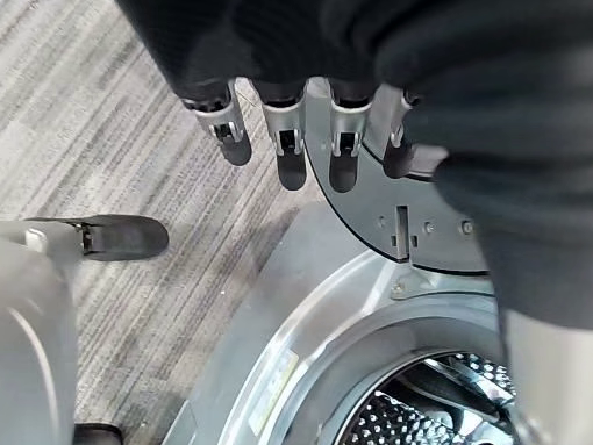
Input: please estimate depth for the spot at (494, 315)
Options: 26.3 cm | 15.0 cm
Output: 26.3 cm
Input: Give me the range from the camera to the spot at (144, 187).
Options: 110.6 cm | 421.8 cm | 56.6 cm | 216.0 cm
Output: 56.6 cm
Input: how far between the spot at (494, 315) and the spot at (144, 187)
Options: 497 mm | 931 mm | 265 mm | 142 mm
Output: 497 mm
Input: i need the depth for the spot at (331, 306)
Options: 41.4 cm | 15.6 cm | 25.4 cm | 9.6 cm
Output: 41.4 cm
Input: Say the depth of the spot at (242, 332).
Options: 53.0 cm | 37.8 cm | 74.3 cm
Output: 53.0 cm
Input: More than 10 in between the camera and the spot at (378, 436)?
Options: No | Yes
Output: Yes
